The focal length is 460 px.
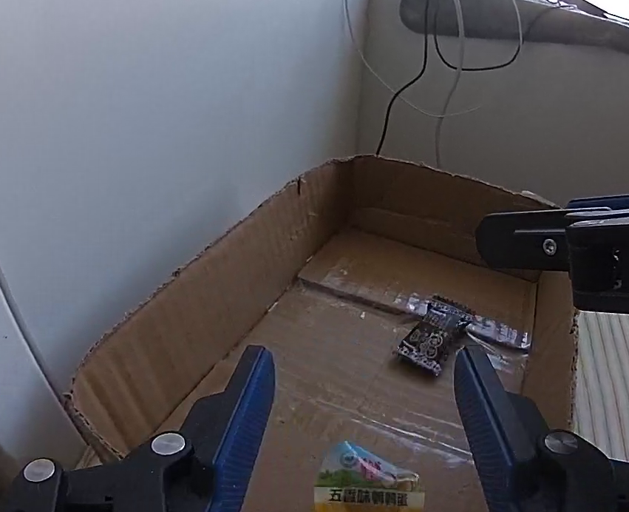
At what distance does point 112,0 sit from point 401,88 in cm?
53.0

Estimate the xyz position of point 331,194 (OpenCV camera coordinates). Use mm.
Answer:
(12, -43, 322)

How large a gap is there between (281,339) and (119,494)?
188 mm

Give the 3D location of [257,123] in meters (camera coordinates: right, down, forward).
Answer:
(-0.045, -0.100, 0.337)

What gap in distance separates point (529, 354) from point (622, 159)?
1.703 feet

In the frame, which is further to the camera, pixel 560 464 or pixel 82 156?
pixel 82 156

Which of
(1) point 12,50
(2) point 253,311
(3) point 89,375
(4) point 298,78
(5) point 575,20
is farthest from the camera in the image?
(5) point 575,20

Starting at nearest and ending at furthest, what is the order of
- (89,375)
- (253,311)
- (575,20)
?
(89,375) < (253,311) < (575,20)

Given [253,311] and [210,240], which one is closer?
[253,311]

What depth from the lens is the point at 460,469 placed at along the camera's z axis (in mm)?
183

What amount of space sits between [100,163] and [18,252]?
57 millimetres

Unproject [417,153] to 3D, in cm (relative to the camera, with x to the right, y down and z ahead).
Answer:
(15.4, -15.4, 65.8)

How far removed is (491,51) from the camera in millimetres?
558

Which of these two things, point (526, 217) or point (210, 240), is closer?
point (526, 217)

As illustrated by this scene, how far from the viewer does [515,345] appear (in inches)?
9.69

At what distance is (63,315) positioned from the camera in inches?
6.90

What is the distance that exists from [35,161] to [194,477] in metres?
0.130

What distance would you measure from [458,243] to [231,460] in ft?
0.875

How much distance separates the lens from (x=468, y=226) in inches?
12.08

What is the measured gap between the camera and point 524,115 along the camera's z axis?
58.6 cm

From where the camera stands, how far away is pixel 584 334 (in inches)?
10.12

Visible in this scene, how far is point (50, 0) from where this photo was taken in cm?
12.5

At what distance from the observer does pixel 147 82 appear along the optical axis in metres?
0.199
